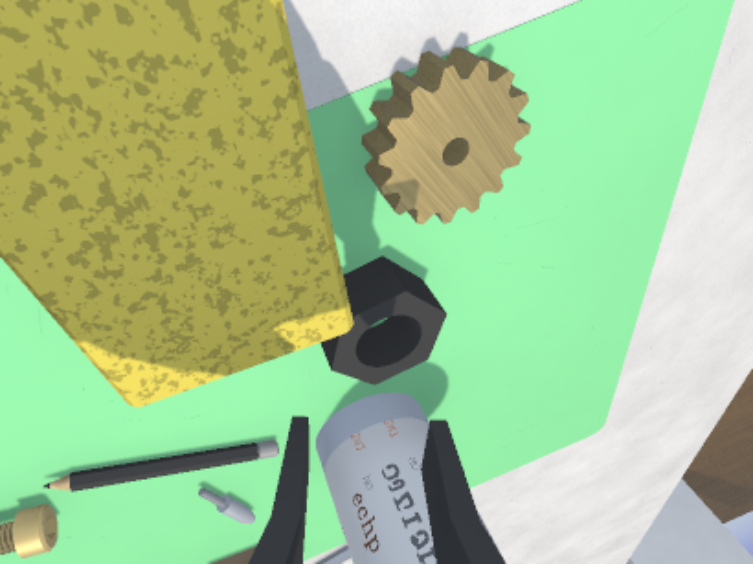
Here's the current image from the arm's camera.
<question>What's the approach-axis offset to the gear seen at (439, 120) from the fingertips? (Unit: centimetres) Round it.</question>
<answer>About 4 cm.</answer>
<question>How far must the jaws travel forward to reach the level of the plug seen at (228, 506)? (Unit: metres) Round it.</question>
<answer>It's 0.05 m.</answer>
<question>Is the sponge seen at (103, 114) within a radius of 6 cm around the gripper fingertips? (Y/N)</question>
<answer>N</answer>
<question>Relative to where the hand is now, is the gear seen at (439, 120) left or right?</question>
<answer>My answer: right.</answer>
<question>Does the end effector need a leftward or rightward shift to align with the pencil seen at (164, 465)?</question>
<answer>Going by the photo, left.</answer>
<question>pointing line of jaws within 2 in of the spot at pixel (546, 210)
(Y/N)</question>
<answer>N</answer>
